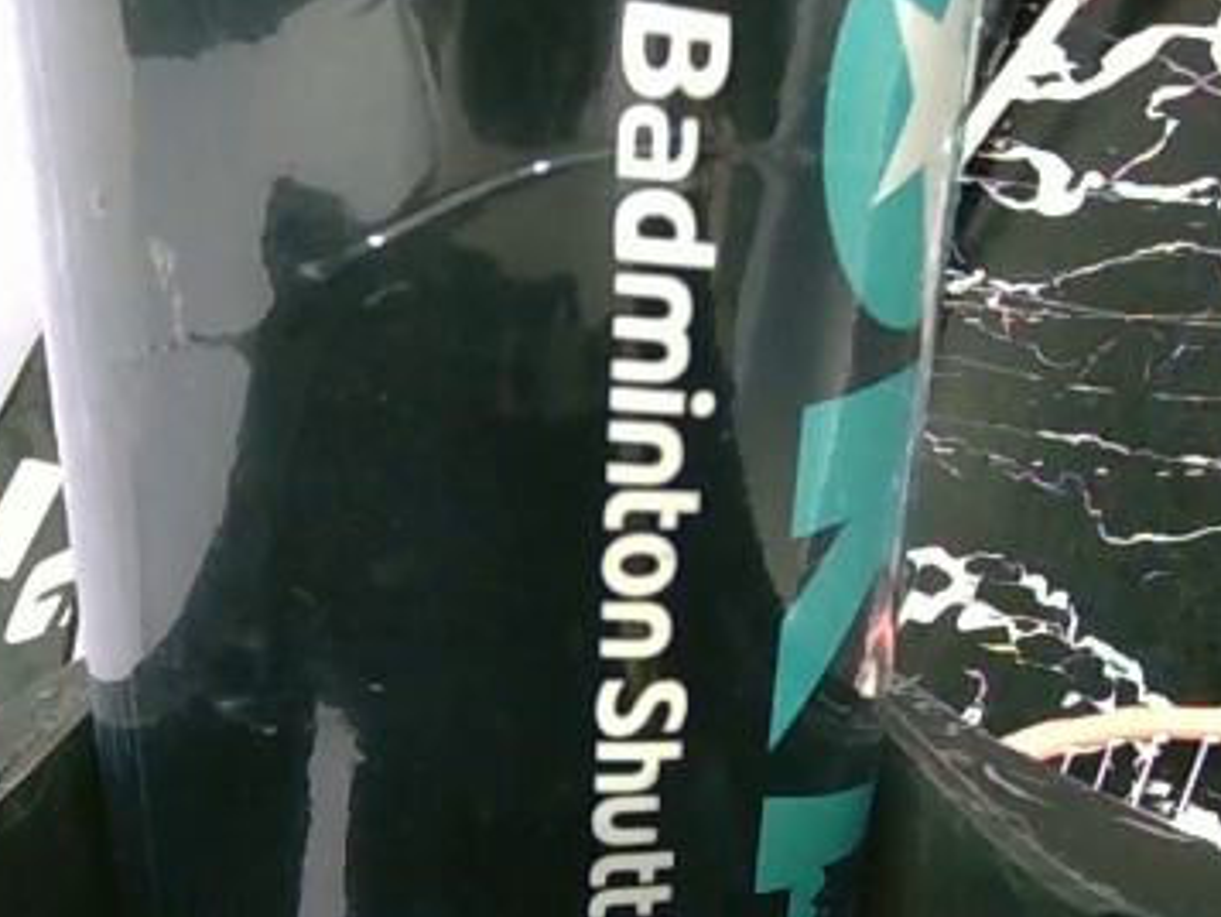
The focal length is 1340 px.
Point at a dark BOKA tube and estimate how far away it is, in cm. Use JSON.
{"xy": [501, 189], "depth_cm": 7.4}
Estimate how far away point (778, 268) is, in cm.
7.9
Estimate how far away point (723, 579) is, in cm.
8.5
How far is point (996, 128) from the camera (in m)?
0.408
